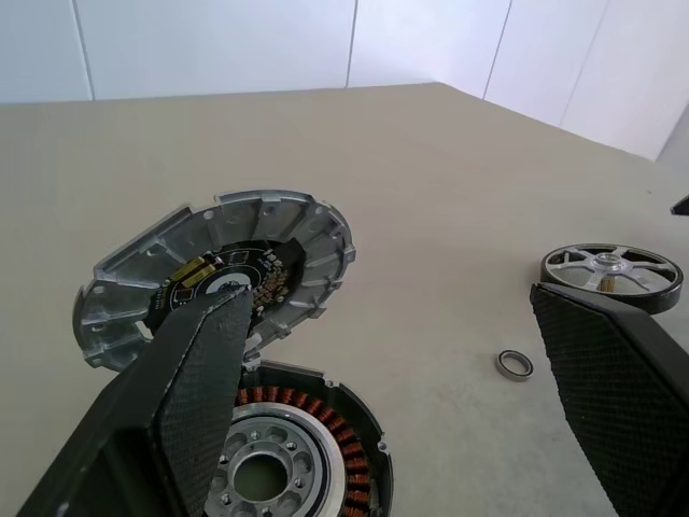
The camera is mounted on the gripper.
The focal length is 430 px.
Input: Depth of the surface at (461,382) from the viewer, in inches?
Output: 8.2 in.
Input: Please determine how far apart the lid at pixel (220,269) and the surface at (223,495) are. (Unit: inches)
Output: 2.9 in.
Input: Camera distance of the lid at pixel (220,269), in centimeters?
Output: 13.2 cm.
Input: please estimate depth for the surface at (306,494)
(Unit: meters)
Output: 0.139 m.
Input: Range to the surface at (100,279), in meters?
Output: 0.100 m.
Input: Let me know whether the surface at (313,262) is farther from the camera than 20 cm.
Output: No.
